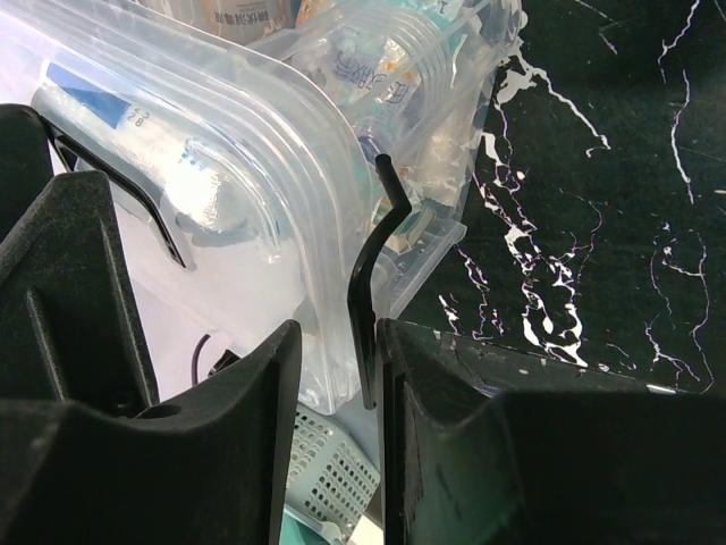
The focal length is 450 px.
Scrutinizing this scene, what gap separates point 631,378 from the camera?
0.270 meters

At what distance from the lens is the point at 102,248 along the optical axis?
125mm

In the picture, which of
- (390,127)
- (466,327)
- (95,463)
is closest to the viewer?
(95,463)

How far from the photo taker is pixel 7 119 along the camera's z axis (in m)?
0.165

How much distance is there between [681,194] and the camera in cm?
17.8

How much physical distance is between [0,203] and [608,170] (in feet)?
0.814

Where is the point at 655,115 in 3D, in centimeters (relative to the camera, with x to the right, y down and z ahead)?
(10.8, -6.0, 16.4)

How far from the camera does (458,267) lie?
297mm

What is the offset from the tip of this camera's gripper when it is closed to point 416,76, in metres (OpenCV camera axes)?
(0.027, -0.087, 0.006)

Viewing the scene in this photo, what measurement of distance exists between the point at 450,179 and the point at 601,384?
180 mm

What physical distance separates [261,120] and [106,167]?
0.072m

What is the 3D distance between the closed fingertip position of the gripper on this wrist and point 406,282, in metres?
0.077

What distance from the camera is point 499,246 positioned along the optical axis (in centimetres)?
26.1

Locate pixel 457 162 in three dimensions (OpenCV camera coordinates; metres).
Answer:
(0.045, -0.055, 0.216)

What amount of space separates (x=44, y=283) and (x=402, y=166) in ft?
0.395

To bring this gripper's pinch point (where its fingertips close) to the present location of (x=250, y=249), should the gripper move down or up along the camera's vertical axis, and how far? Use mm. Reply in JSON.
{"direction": "up", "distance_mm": 25}

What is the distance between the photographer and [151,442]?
0.133 feet

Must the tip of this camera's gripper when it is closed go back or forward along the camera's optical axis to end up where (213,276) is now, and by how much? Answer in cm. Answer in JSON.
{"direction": "forward", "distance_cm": 2.2}

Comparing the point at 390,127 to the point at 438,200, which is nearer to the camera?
the point at 390,127

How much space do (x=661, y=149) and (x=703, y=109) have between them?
1.9 cm

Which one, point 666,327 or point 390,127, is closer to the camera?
point 390,127

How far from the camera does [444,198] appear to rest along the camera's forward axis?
8.95 inches

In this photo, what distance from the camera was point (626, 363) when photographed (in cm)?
26.3

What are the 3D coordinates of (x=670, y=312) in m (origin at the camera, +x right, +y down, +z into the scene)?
(0.153, 0.018, 0.219)

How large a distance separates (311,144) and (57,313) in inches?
3.32

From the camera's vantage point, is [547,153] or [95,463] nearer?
[95,463]

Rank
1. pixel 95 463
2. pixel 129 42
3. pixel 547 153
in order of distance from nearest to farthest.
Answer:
pixel 95 463 < pixel 129 42 < pixel 547 153
